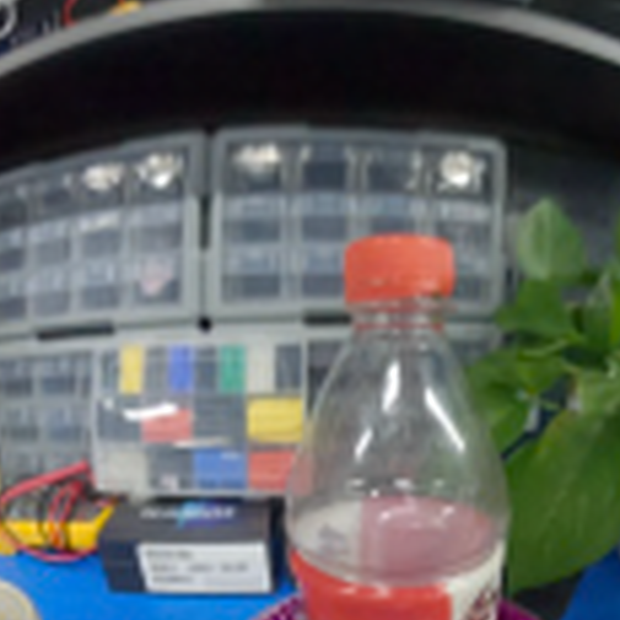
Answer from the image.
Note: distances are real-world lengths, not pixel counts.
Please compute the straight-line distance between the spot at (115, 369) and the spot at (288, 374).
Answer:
14.9 centimetres
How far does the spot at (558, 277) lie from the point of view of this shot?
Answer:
26.8 centimetres
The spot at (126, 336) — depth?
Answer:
39.4 centimetres
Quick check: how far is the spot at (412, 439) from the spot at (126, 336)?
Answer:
35.7 centimetres
